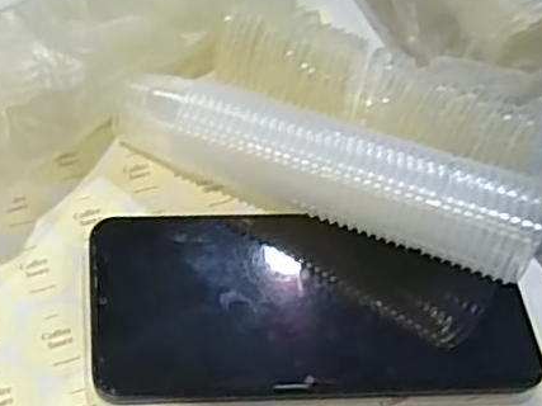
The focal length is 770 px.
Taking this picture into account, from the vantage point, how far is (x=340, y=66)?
1.079 ft

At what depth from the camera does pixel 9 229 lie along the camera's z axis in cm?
29.8

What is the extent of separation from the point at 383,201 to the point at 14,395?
0.489 feet

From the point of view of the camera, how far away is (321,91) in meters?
0.328

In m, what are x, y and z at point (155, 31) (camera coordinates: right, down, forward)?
(-0.050, -0.072, 0.326)

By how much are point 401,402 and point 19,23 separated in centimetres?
19.9

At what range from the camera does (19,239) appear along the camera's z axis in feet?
0.975

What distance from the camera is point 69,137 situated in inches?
11.28

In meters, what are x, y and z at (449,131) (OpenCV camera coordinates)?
(0.067, -0.027, 0.321)

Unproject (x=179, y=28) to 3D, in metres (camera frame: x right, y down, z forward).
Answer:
(-0.040, -0.074, 0.332)

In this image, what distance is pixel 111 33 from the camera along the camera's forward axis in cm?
31.4

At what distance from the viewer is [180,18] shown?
0.332 m

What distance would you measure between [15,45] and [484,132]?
18.2 centimetres

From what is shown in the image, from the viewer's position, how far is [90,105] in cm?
29.7

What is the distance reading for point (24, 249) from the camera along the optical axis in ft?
0.970

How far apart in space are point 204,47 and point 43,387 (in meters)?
0.160
